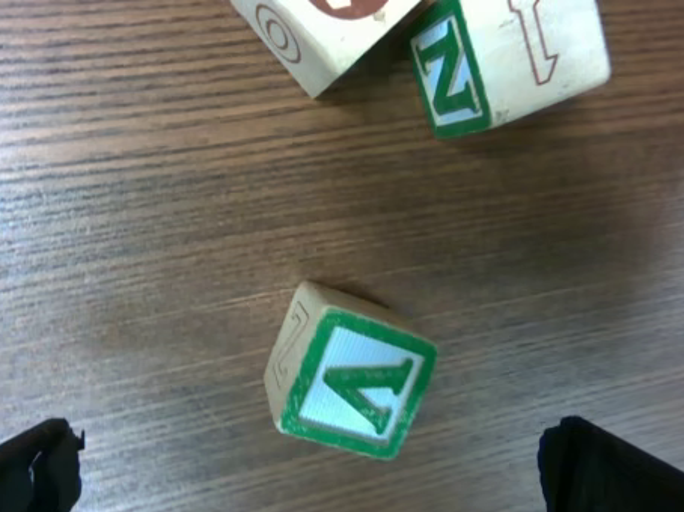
The circle located at (274, 29) sits 0.087 m from the gripper's fingertips.
Relative to the jaws, the side-to-side position of the small green-printed cube located at (508, 54) is 0.041 m right.
Looking down the gripper's axis, the fingertips are behind the small green-printed cube located at (508, 54) by 0.041 m.
